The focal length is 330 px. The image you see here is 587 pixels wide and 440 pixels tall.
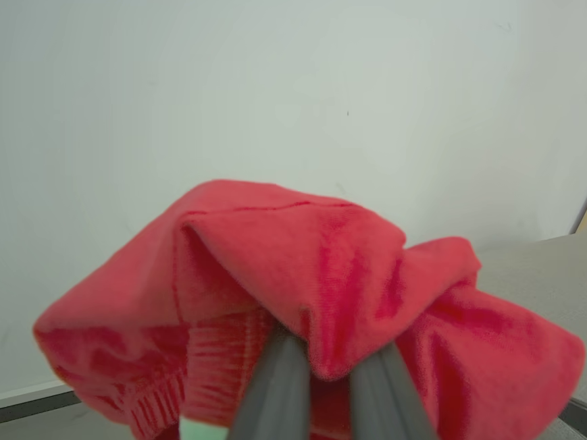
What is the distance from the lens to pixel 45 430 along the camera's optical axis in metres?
0.608

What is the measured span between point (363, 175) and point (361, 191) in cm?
3.8

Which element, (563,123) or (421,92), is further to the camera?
(563,123)

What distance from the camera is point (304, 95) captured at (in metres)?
0.620

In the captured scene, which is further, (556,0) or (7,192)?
(556,0)

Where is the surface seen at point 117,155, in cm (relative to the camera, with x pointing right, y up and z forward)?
(-27.0, 9.9, 52.6)

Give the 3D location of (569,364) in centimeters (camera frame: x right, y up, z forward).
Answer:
(8.6, -4.5, 9.1)

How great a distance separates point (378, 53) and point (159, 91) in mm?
419

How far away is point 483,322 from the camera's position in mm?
96

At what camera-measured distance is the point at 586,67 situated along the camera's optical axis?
974 mm

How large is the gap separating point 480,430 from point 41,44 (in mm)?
589

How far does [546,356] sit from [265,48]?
58.5 cm

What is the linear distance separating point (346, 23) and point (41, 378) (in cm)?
85.4

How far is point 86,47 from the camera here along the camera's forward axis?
460mm

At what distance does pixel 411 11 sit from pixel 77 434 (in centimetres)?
104.5

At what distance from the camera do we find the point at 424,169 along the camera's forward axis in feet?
2.728

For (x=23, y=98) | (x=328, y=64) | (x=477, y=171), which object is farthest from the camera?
(x=477, y=171)

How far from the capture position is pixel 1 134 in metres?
0.453

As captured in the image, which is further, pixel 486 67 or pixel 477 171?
pixel 477 171

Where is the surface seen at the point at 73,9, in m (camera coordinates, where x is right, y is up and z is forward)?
(-0.283, 0.271, 0.438)

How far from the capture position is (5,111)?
44.7 centimetres

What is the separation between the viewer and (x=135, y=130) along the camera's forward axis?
1.716 ft

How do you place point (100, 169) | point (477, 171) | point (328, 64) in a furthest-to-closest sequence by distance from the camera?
point (477, 171) → point (328, 64) → point (100, 169)
